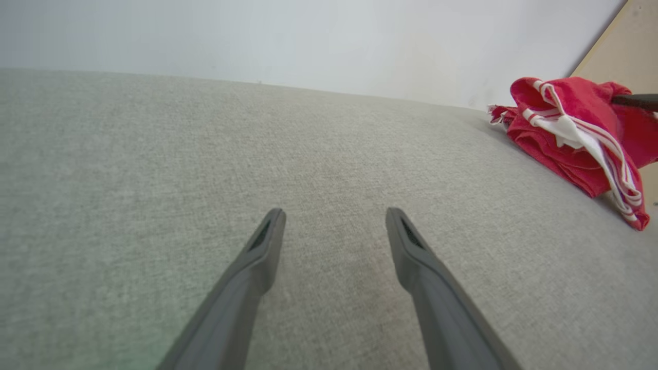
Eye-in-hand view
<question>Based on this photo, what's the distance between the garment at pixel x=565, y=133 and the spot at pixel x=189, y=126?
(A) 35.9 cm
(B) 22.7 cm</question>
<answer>A</answer>
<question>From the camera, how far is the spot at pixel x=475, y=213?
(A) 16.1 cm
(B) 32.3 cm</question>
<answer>A</answer>
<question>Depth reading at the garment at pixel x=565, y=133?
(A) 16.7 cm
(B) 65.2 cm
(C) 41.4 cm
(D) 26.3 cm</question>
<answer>D</answer>
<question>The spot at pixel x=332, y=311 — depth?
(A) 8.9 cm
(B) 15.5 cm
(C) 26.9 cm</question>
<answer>A</answer>
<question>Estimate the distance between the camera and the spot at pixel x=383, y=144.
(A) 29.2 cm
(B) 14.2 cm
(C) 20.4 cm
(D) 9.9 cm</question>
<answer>C</answer>
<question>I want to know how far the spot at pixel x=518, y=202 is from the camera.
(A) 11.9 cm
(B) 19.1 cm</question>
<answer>B</answer>
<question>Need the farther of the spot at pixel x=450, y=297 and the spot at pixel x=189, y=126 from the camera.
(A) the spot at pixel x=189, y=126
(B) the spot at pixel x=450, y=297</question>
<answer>A</answer>
